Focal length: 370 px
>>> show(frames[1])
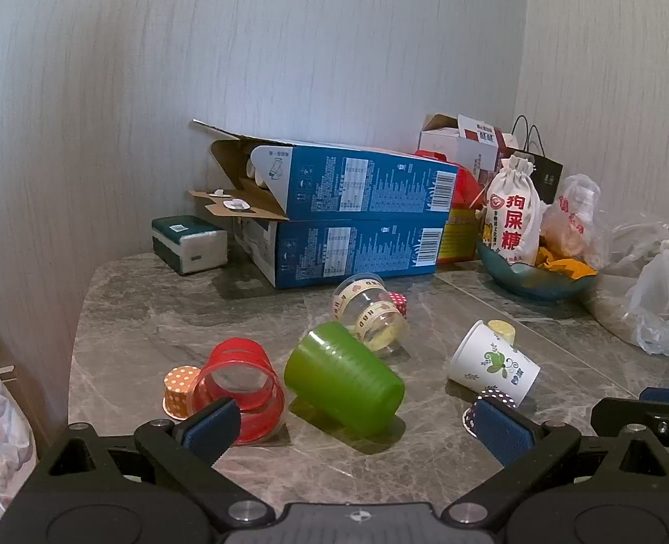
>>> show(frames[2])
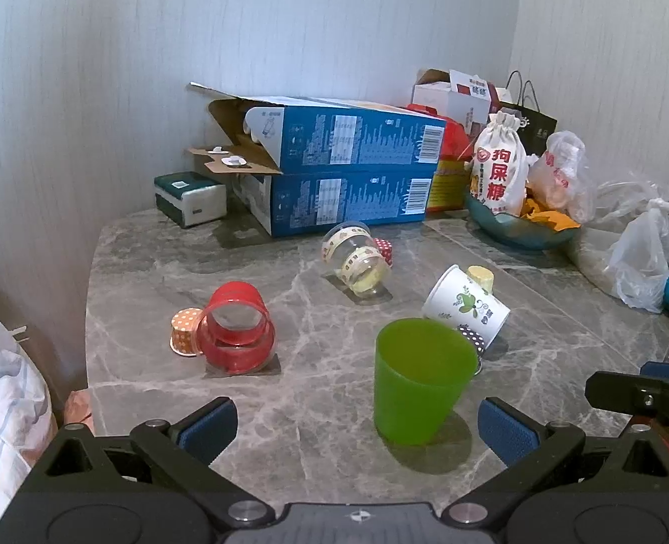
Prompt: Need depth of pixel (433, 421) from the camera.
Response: 25.4 cm.

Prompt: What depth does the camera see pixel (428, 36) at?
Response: 81.8 cm.

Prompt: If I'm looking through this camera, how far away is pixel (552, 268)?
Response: 60.3 cm.

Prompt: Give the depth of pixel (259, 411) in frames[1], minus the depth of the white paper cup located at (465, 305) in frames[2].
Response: -9.5 cm.

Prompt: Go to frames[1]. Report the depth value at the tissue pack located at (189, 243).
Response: 55.4 cm.

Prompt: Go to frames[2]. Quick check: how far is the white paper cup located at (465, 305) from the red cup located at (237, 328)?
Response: 24.3 cm.

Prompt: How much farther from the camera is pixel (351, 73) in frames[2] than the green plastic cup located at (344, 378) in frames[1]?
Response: 50.0 cm.

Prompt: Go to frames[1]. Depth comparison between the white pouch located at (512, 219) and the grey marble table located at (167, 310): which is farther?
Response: The white pouch.

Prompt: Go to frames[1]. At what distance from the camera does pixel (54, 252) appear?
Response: 54.7 cm.

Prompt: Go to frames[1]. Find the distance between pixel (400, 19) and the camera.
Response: 73.9 cm.

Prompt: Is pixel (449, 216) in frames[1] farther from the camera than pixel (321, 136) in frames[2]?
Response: Yep.

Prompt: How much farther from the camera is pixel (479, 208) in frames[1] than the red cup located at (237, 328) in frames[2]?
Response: 34.1 cm.

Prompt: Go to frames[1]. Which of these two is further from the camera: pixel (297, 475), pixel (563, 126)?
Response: Pixel (563, 126).

